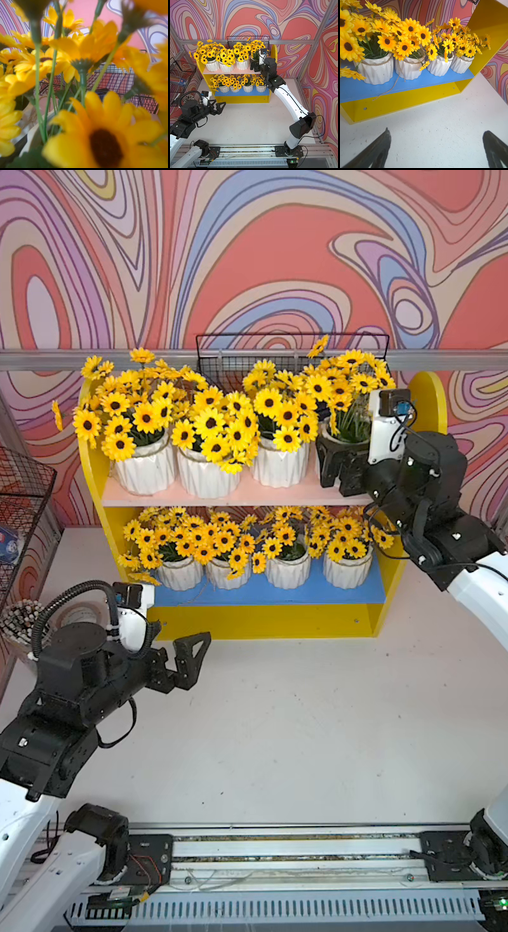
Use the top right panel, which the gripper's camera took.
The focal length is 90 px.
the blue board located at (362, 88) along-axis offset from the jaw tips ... 14.9 cm
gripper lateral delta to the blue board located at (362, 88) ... left 19.2 cm
